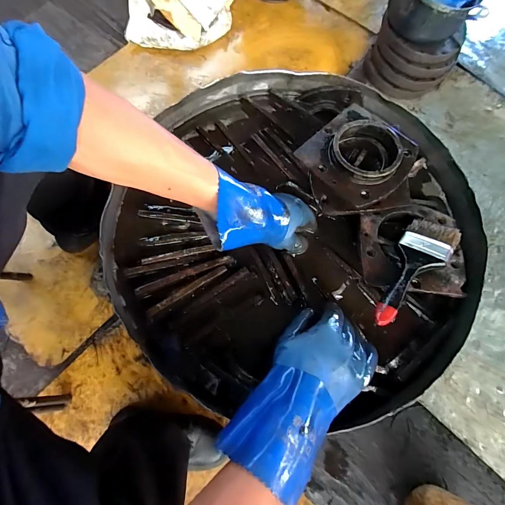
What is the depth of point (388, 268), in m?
0.46
